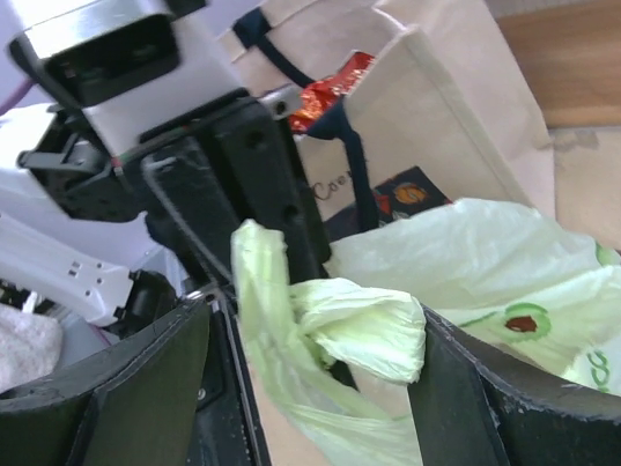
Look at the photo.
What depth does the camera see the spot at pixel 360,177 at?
Roughly 31.0 centimeters.
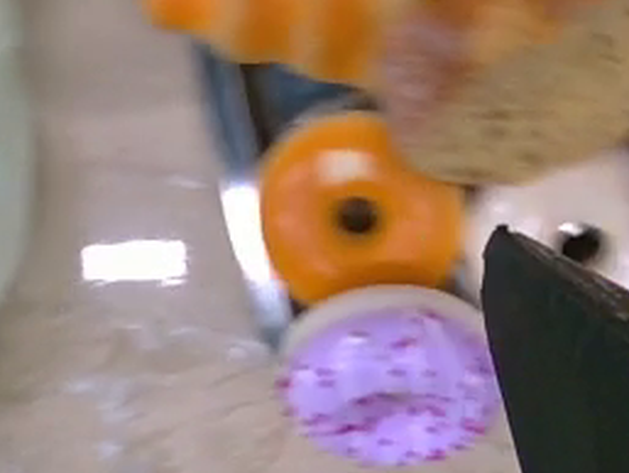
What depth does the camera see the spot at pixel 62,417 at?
Roughly 37.4 centimeters.
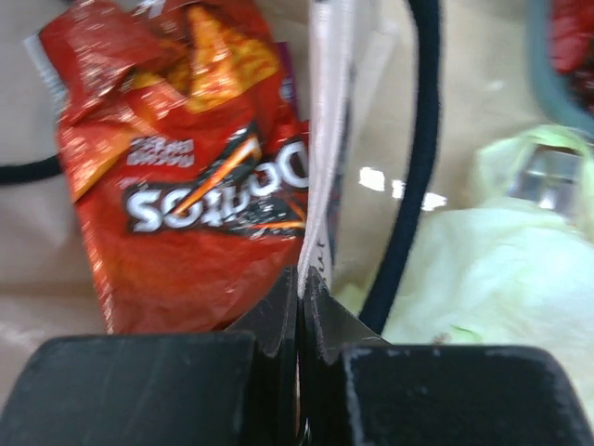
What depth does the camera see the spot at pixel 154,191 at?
Roughly 19.7 centimeters.
